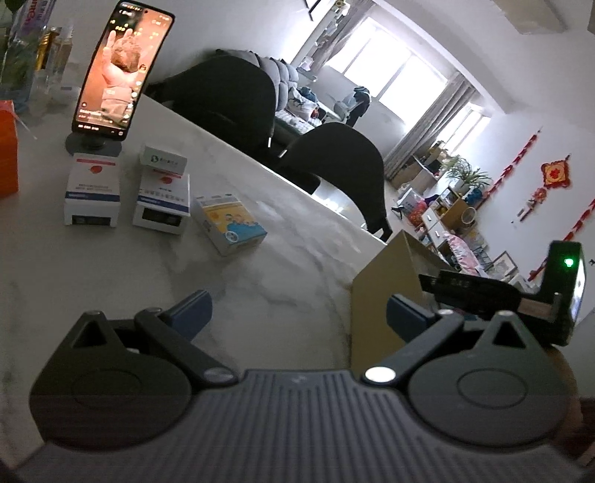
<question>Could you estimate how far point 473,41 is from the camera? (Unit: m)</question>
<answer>about 2.307 meters</answer>
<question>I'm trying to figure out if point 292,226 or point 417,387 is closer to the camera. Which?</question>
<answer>point 417,387</answer>
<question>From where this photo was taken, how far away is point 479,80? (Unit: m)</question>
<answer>about 2.731 meters</answer>
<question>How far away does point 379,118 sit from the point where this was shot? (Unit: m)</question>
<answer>about 4.341 meters</answer>
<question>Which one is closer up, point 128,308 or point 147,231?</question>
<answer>point 128,308</answer>
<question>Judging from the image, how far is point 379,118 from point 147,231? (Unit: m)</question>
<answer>about 4.789 meters</answer>
